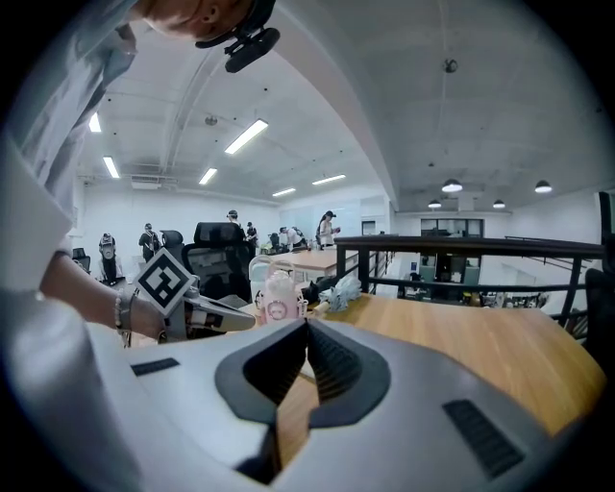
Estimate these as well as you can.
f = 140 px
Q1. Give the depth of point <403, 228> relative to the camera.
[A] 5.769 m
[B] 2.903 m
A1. [A] 5.769 m

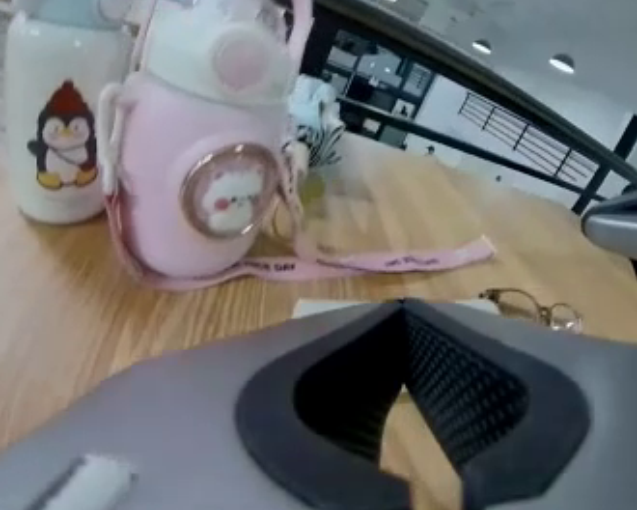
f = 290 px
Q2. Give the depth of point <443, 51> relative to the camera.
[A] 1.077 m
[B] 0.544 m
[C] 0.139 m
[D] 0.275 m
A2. [B] 0.544 m

